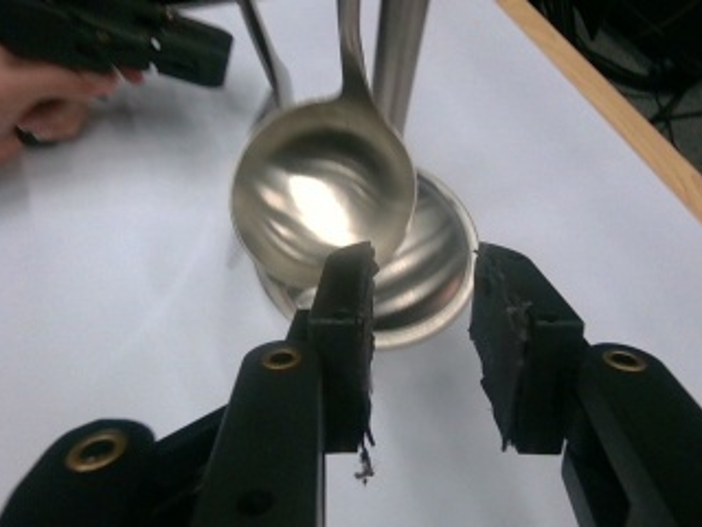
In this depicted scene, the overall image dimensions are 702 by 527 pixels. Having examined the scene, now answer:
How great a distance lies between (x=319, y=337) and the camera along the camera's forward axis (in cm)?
7.5

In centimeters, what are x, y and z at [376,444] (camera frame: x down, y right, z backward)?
(9.6, 1.4, -25.3)

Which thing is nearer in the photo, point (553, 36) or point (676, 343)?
point (676, 343)

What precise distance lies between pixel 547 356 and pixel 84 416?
10.04 inches

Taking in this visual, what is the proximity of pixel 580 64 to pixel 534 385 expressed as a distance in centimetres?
48.1

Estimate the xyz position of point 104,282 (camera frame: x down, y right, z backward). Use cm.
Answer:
(1.1, -14.7, -29.3)

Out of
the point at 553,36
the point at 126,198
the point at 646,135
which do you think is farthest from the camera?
the point at 553,36

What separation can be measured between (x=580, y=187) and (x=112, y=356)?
1.096 feet

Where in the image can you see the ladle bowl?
[319,203]

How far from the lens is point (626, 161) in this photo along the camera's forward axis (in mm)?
368

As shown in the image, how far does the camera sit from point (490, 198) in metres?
0.342

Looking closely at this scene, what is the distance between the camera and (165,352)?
0.896 feet

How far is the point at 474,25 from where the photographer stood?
1.460 feet

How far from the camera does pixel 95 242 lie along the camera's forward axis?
0.306m

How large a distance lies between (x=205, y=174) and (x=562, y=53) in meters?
0.366

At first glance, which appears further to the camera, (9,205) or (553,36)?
(553,36)

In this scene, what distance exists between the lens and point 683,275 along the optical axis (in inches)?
12.51

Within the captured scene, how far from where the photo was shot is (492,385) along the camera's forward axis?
0.292 ft
